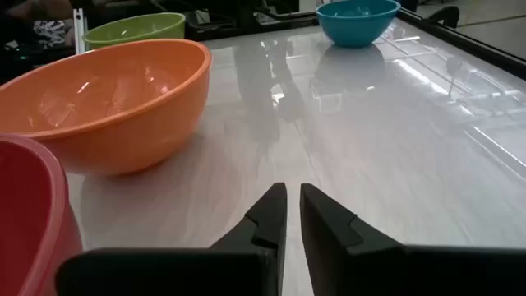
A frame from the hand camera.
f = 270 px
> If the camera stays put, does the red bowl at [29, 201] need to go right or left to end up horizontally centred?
right
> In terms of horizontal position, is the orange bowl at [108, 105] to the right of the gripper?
no
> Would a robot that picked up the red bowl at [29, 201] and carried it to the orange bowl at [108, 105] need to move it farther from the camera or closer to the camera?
farther
